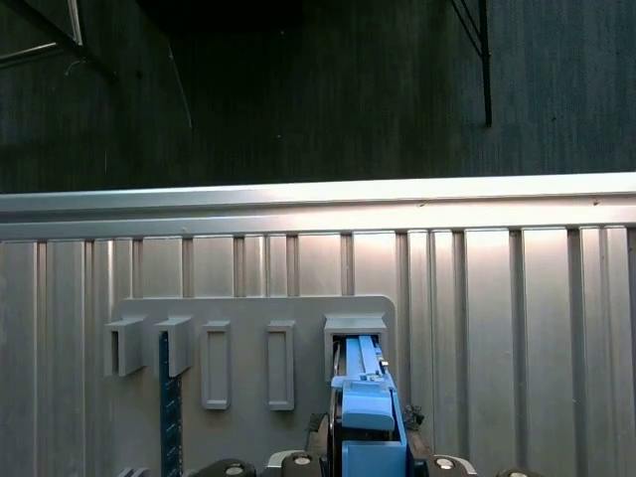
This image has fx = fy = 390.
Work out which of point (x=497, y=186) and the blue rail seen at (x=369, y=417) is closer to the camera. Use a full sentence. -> Point (x=497, y=186) and the blue rail seen at (x=369, y=417) differ in depth, and the closer of them is the blue rail seen at (x=369, y=417).
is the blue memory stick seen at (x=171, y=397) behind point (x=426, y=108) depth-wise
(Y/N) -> N
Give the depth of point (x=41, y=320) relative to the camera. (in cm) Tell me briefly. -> In camera coordinates, point (x=41, y=320) has a depth of 29.0 cm.
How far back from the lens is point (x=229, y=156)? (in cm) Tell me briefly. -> Along the camera's viewing axis, point (x=229, y=156) is 107.1 cm out.
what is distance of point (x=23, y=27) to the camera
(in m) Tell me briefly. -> From the lens, point (x=23, y=27) is about 1.134 m away.
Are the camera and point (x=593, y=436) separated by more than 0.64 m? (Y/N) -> N
